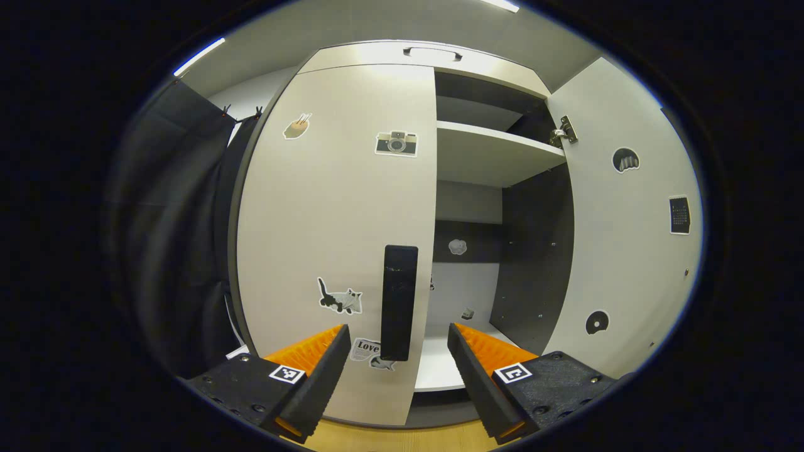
If the hinge shifted slightly right in the frame, would the horizontal distance between the hinge and the black handle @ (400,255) shrink?
=> no
If the hinge were slid sideways to the nearer side edge of the photo, which edge would it reach, left or right?
=> right
Cropping slivers off the image's upper edge, which object is lost sooner, the black handle or the hinge?
=> the hinge
If the robot must leave behind whichever item appears nearer the bottom of the photo, which of the hinge or the black handle does it take?
=> the hinge
